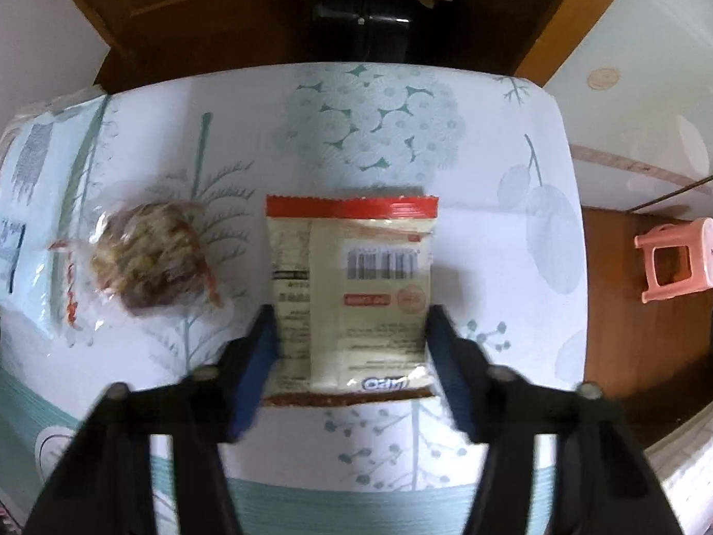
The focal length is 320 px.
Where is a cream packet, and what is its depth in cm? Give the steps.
Pixel: (351, 283)
Edge pixels: (273, 297), (430, 296)
Size in pixels = √((430 - 273)² + (297 - 296)²) = 157 px
True size ≈ 5.8 cm
Distance = focal length · true size / size in pixels = 320 · 5.8 / 157 = 11.8 cm
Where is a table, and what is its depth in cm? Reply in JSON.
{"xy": [532, 133], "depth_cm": 14.1}
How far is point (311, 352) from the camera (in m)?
0.11
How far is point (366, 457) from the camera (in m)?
0.11
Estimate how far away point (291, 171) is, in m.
0.14
